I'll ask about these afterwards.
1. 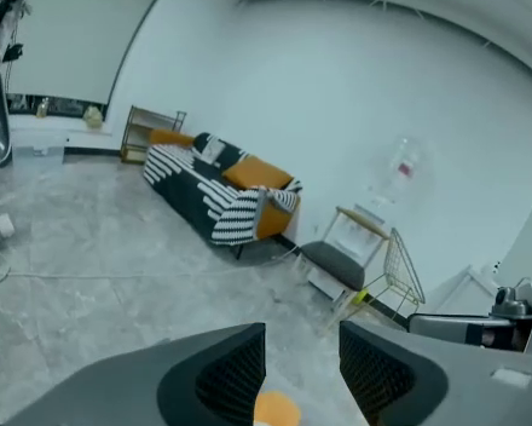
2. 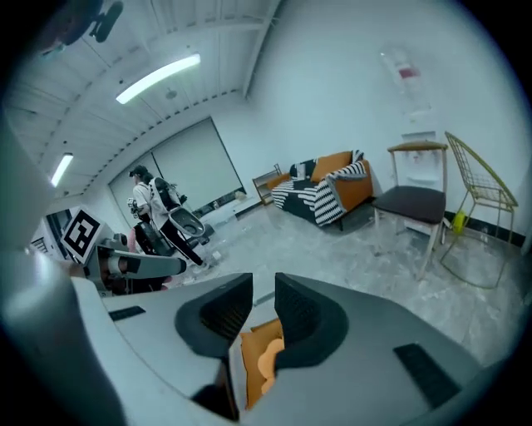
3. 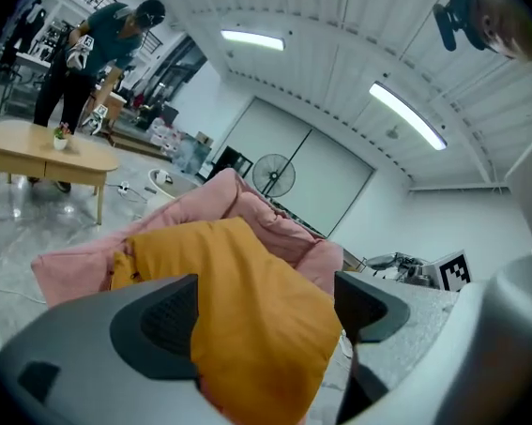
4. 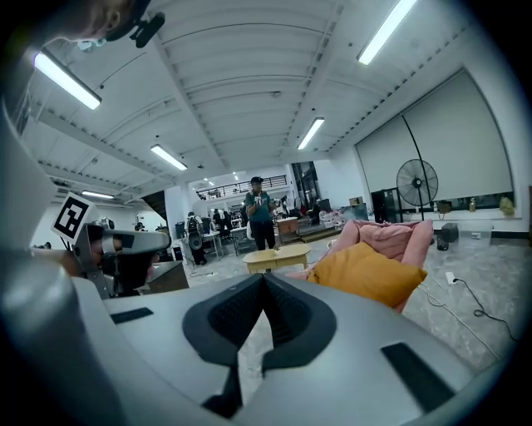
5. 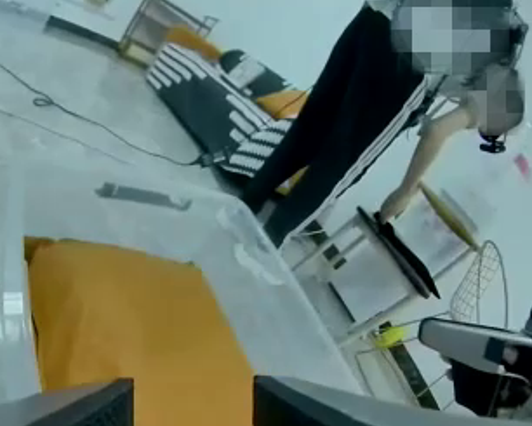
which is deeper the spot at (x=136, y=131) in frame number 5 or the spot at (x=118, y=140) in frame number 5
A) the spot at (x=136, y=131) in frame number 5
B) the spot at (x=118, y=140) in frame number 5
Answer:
A) the spot at (x=136, y=131) in frame number 5
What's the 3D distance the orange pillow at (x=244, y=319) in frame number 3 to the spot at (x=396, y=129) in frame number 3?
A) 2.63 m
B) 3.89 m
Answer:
A) 2.63 m
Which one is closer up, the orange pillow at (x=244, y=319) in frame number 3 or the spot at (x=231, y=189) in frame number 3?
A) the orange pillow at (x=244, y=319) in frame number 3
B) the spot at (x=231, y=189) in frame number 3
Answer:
A) the orange pillow at (x=244, y=319) in frame number 3
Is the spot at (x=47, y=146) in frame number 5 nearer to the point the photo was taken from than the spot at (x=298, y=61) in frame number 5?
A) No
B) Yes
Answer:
B) Yes
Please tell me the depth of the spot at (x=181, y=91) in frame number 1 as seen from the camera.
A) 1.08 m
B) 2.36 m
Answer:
B) 2.36 m
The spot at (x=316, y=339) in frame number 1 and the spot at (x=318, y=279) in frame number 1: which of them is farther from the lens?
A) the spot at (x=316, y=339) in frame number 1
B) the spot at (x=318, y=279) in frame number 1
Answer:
B) the spot at (x=318, y=279) in frame number 1
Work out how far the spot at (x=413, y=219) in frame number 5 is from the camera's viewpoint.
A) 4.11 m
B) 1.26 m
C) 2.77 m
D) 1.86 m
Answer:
B) 1.26 m
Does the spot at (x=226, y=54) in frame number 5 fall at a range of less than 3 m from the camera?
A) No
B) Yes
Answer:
B) Yes
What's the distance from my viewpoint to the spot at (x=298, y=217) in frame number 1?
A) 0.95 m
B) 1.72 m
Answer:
B) 1.72 m
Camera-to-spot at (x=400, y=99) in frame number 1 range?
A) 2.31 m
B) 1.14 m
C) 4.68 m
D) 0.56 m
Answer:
B) 1.14 m
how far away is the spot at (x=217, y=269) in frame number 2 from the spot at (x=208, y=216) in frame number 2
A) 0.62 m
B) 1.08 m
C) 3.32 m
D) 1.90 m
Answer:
D) 1.90 m
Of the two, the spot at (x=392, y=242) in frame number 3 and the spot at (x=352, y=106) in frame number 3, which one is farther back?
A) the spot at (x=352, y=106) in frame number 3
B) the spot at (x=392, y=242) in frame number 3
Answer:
B) the spot at (x=392, y=242) in frame number 3
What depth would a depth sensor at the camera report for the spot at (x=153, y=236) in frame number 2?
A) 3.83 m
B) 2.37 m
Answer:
B) 2.37 m
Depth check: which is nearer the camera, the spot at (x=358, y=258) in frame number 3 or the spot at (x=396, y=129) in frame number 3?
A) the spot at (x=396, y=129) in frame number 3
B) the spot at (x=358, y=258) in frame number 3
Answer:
A) the spot at (x=396, y=129) in frame number 3
